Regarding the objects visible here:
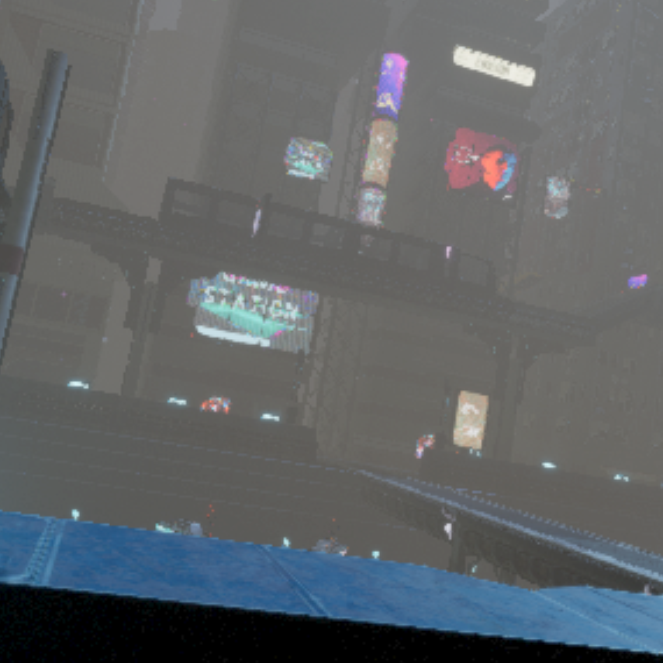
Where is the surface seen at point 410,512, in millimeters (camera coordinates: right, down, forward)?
(3973, 9142, 38188)

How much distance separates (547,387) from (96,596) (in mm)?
67383

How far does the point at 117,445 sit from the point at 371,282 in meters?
18.4

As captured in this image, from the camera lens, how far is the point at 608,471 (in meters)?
63.8

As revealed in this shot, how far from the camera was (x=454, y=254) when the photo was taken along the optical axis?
49426 millimetres

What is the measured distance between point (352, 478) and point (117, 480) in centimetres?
1389

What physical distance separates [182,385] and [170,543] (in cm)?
5145

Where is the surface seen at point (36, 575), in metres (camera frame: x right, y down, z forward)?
(-0.97, 0.79, 2.43)

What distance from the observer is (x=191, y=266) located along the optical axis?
156 ft

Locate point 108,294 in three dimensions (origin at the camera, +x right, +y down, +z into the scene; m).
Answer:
(-17.24, -2.91, 56.81)

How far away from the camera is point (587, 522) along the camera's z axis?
5050cm

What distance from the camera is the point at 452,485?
158ft

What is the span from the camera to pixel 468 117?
6135 cm

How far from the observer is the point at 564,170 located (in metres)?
72.4

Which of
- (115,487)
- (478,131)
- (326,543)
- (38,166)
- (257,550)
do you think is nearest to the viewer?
(257,550)

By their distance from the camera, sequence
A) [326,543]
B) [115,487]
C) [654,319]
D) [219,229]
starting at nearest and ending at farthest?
[326,543] < [115,487] < [219,229] < [654,319]

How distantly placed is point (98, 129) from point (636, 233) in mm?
45895

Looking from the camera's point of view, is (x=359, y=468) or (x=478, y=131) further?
(x=478, y=131)

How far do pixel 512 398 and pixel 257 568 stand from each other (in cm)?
5127

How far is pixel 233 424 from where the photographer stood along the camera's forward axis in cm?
4464

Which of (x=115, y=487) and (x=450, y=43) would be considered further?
(x=450, y=43)

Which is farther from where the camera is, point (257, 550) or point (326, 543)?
point (326, 543)

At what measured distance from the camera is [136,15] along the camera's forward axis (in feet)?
204
